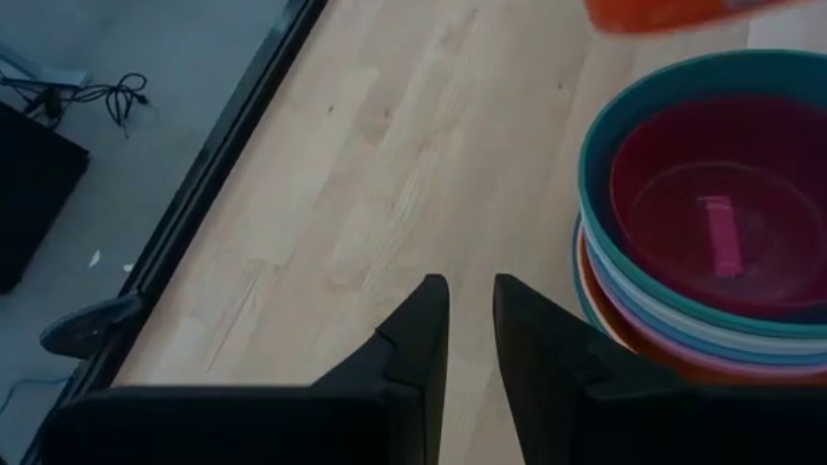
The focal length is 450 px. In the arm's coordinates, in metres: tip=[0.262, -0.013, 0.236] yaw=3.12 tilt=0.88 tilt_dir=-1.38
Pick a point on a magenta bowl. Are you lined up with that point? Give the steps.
Magenta bowl: pixel (666, 222)
Going straight down, the gripper lands at: (533, 408)
Error right in the image ≈ 0.083 m
Error up in the image ≈ 0.077 m
Image right, in the arm's axes = (cos(yaw), sin(yaw)) = (cos(3.12), sin(3.12)) = (-1.000, 0.022)
Image up, in the arm's axes = (-sin(yaw), cos(yaw)) = (-0.022, -1.000)
Move = error right * image right + error up * image up = 0.083 * (-1.000, 0.022) + 0.077 * (-0.022, -1.000) = (-0.085, -0.075) m
New position = tip + move = (0.262, -0.013) + (-0.085, -0.075) = (0.177, -0.088) m
Distance to move = sqrt((-0.085)^2 + (-0.075)^2) = 0.113 m
Lined up (within 0.02 m)? 0.113 >= 0.02, so no
